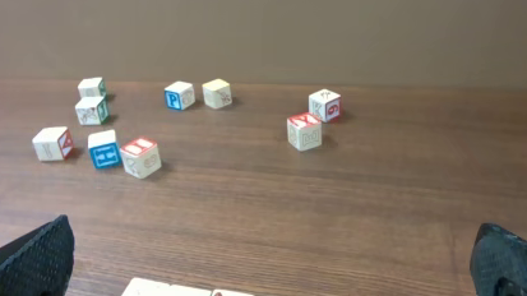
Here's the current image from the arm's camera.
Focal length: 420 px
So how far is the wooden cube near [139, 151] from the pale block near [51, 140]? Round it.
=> 5 inches
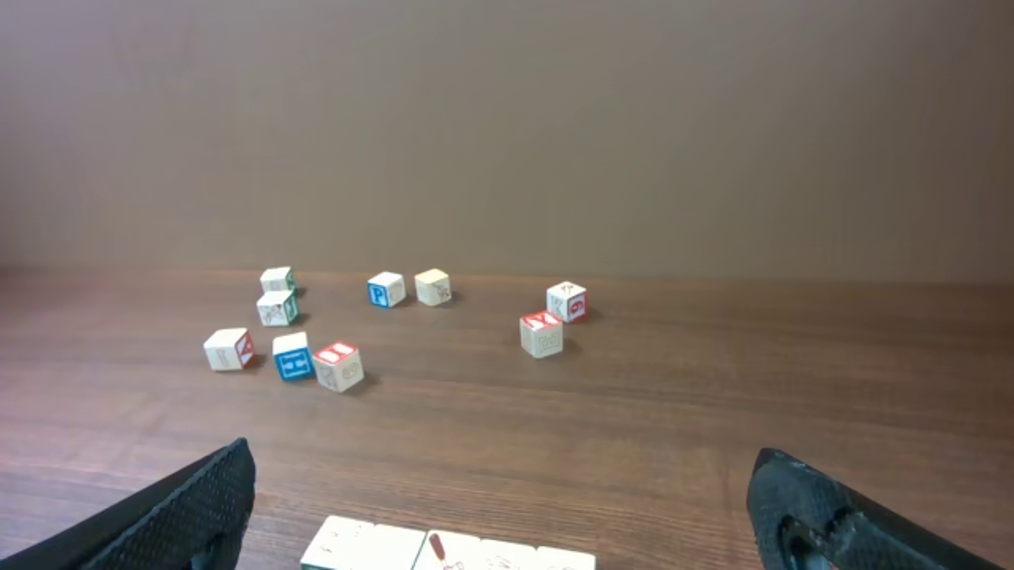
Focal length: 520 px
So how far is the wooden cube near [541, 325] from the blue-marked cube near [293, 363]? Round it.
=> 9 inches
